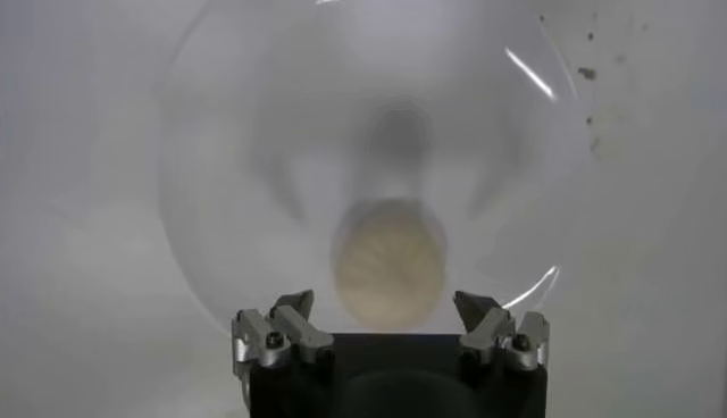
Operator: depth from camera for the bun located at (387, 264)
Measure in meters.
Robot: That's 0.290 m.
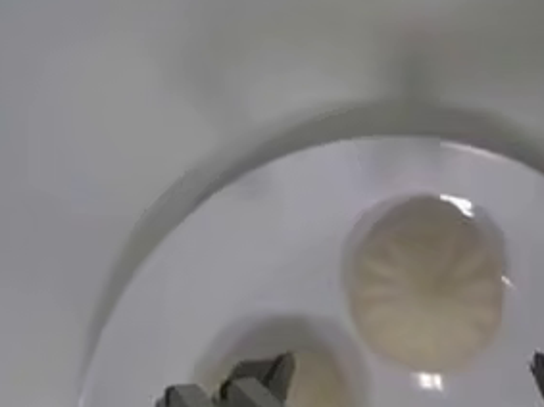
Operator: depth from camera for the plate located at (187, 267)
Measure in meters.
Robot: That's 0.320 m.
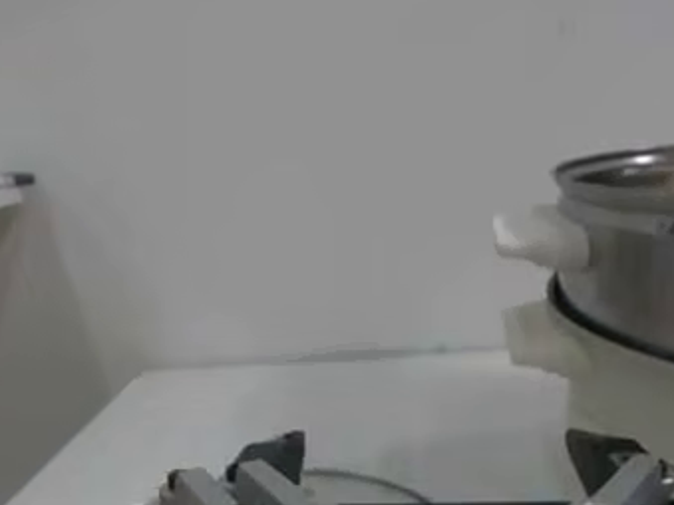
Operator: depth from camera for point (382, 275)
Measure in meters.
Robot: That's 0.688 m.
